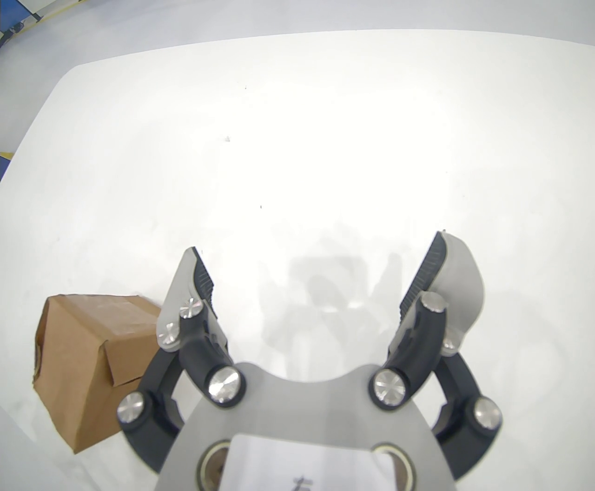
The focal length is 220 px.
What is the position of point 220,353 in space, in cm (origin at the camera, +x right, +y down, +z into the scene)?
(-2.7, 4.0, 7.1)

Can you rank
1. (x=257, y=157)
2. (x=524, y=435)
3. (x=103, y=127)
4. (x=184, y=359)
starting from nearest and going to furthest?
(x=184, y=359) → (x=524, y=435) → (x=257, y=157) → (x=103, y=127)

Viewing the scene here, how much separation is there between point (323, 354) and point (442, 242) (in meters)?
0.139

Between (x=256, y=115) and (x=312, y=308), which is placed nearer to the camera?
(x=312, y=308)

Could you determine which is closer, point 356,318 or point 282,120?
point 356,318

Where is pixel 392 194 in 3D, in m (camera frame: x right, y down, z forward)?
(0.082, -0.035, 0.207)

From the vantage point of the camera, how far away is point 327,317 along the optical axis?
18.7 cm

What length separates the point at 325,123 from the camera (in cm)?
24.6

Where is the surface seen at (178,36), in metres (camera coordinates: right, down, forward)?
(-0.953, -1.483, 1.580)

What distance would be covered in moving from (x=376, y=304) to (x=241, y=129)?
245 mm

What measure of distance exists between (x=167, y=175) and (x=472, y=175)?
1.087 ft

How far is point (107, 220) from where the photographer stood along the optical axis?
10.77 inches

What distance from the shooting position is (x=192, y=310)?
3.14 inches

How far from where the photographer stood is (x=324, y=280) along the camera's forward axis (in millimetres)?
197

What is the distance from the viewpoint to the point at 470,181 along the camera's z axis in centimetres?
19.6

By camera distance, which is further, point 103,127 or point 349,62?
point 103,127

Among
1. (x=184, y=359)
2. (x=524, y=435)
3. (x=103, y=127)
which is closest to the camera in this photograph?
(x=184, y=359)

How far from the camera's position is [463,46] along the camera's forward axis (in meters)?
0.240

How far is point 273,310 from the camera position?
0.198 metres

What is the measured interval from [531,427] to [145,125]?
20.37 inches

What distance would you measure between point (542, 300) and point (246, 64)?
0.413m

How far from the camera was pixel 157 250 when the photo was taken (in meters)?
0.243

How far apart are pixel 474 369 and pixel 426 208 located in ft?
0.423
